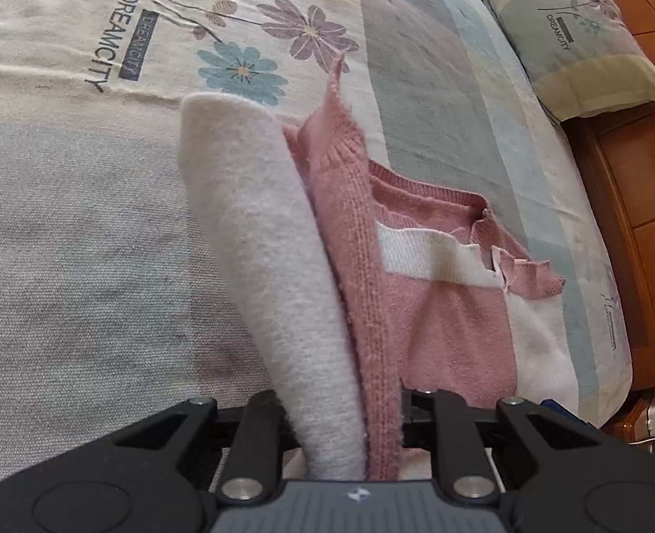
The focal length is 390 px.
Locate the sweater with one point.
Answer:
[310,267]

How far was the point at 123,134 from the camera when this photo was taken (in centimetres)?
20.6

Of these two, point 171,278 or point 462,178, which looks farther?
point 462,178

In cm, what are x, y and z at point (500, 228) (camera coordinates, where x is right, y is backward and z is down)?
(18.7, -40.7, -4.2)

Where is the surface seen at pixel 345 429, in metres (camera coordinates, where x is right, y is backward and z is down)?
(0.004, -0.097, 0.042)

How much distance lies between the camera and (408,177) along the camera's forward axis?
35.4cm

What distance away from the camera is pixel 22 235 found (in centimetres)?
15.7

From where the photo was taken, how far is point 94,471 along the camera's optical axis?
61 mm

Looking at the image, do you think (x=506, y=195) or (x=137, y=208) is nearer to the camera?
(x=137, y=208)

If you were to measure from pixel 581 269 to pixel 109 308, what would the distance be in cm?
67.8

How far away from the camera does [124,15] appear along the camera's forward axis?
0.224 meters

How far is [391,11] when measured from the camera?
0.459m

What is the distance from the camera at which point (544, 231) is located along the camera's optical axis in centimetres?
52.6

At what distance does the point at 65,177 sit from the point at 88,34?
4.58 inches

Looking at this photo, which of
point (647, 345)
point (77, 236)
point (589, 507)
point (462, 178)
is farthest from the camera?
point (647, 345)

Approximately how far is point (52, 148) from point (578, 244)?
0.745m

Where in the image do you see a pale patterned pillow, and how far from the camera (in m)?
(569, 18), 0.674 m

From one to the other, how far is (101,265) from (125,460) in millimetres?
142

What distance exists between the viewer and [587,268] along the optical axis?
611mm
